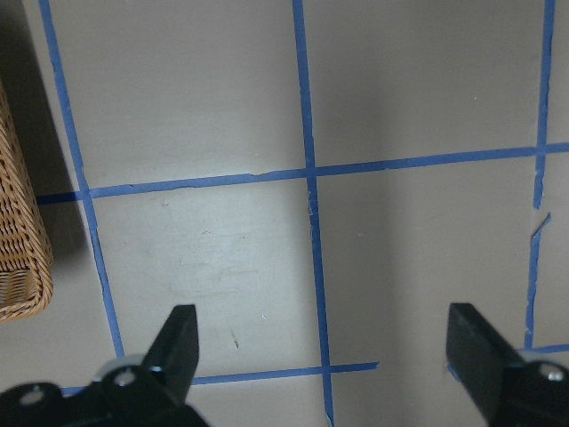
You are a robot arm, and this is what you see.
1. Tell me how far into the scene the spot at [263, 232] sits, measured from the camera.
17.6 in
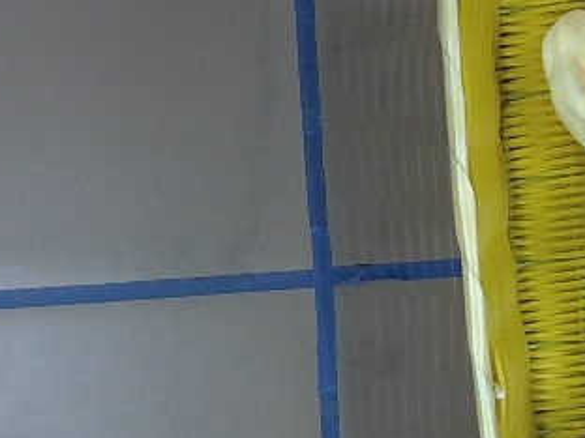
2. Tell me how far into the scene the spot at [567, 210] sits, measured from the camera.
17.5 in
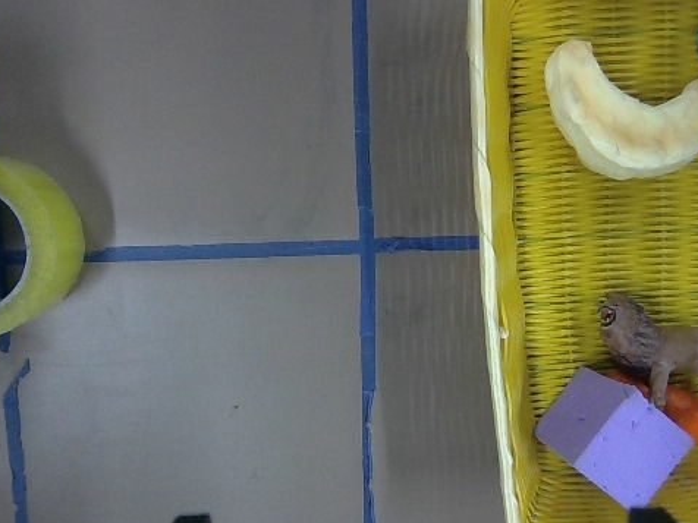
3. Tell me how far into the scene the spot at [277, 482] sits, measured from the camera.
18.6 in
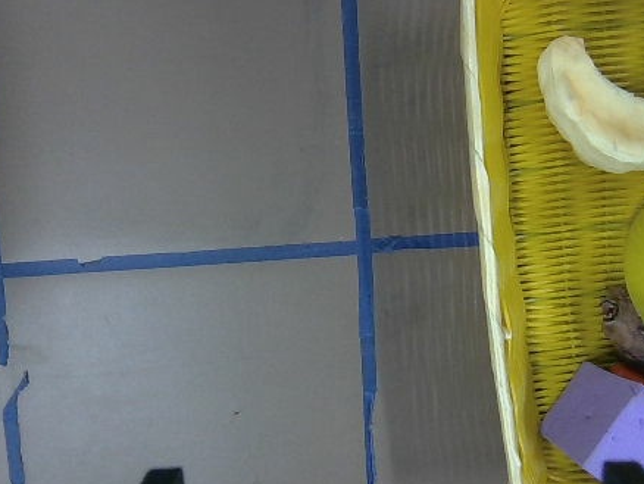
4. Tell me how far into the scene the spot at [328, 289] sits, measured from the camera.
18.0 in
